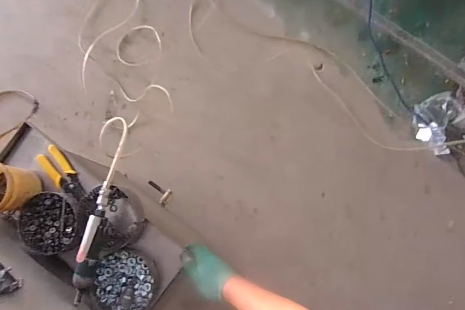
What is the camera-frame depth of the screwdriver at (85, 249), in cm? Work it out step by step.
Edge pixels: (101, 186), (76, 306)
True size across the line of sight ~ 24.6 cm
Size in pixels = sqrt((101 - 76)**2 + (306 - 186)**2) = 123 px
Focal length ~ 320 px
Depth = focal length * true size / size in pixels = 320 * 24.6 / 123 = 64.0 cm
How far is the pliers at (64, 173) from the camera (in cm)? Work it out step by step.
Edge pixels: (40, 154), (80, 201)
True size across the line of sight ~ 13.9 cm
Size in pixels = sqrt((80 - 40)**2 + (201 - 154)**2) = 62 px
Depth = focal length * true size / size in pixels = 320 * 13.9 / 62 = 71.7 cm
